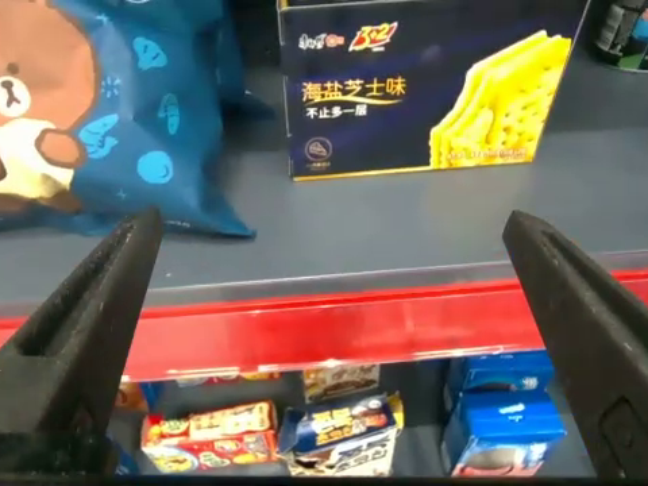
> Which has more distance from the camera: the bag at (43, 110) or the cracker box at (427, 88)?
The cracker box.
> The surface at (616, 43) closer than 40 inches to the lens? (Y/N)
Y.
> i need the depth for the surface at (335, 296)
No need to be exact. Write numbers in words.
Nine inches.
